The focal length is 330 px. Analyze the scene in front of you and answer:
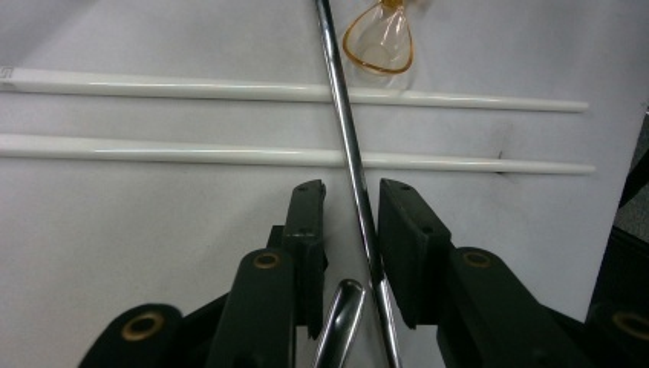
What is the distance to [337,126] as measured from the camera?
4.92 inches

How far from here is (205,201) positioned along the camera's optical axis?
11.4 centimetres

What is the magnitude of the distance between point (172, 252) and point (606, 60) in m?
0.192

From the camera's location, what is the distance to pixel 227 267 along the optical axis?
10.8 cm

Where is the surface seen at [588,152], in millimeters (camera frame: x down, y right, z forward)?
(-13, 104, 130)

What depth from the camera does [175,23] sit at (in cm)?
13.3

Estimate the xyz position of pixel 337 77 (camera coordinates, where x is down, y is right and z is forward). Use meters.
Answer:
(-0.041, 0.005, 0.128)

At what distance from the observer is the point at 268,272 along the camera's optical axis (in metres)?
0.065

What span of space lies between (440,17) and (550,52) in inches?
1.97

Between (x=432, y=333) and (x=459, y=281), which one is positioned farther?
(x=432, y=333)

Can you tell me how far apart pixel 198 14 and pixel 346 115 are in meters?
0.075

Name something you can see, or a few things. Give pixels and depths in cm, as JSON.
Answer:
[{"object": "thin rod", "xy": [348, 146], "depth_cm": 12.1}]

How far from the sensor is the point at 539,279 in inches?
4.49

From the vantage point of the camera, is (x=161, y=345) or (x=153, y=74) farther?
(x=153, y=74)

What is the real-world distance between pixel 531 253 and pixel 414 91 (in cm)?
7.4

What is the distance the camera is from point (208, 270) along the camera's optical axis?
0.107m

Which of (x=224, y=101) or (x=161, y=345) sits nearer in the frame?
(x=161, y=345)

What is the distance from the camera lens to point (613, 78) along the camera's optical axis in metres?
0.141
